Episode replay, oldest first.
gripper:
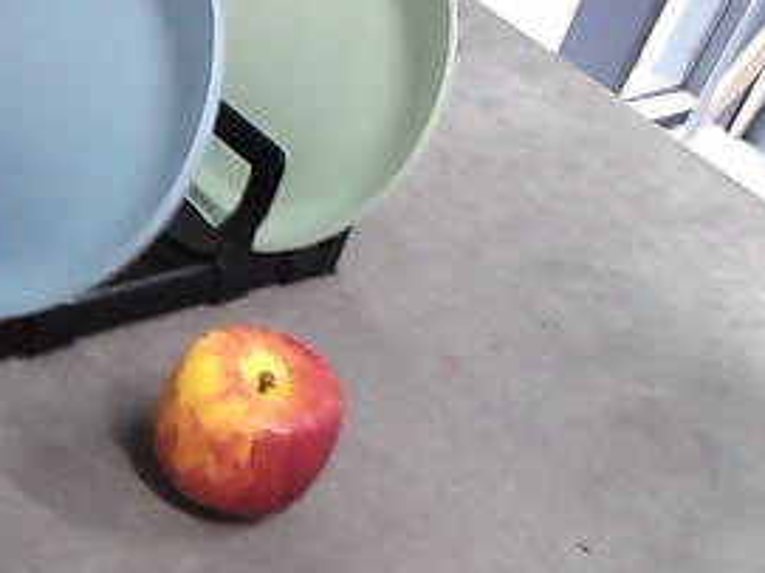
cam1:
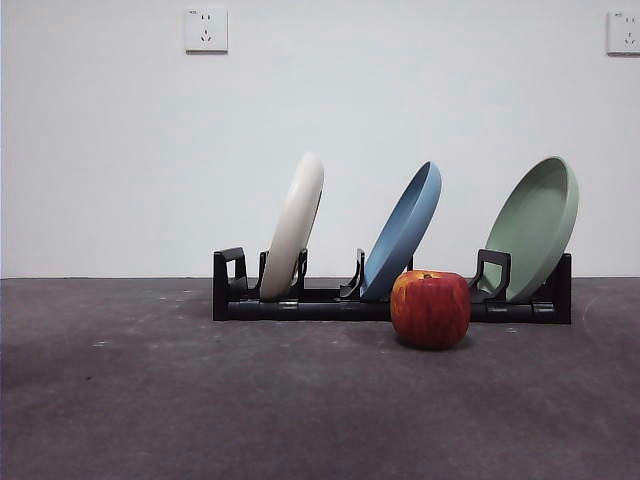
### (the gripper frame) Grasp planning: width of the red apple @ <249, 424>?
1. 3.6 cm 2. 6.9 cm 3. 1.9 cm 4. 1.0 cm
2.

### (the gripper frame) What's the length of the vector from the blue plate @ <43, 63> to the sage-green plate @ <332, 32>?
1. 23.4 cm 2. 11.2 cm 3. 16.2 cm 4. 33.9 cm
3.

